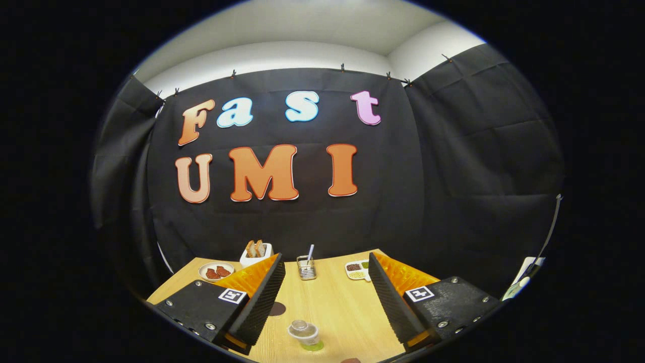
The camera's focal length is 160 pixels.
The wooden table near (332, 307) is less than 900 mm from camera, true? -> yes
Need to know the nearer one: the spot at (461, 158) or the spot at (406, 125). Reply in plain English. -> Closer: the spot at (461, 158)
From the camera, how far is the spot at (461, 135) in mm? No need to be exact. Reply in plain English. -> It's about 614 mm away.
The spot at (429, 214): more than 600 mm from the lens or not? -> yes
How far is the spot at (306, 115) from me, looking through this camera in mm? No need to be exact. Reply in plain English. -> It's roughly 793 mm from the lens.
